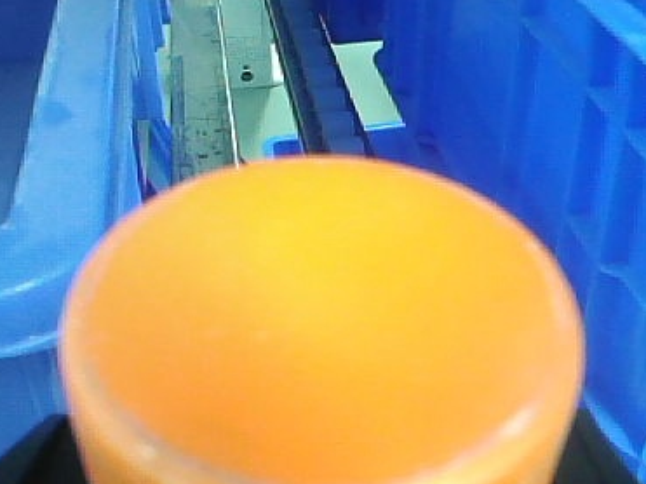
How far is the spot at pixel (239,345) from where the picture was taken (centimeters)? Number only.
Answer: 7.4
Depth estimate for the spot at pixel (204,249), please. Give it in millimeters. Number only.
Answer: 82
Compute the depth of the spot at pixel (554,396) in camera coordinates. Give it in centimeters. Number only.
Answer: 7.2
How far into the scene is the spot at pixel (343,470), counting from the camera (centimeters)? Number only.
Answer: 6.6
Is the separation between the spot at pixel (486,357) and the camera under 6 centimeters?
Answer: no
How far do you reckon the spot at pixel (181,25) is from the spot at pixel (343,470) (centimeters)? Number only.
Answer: 55.3
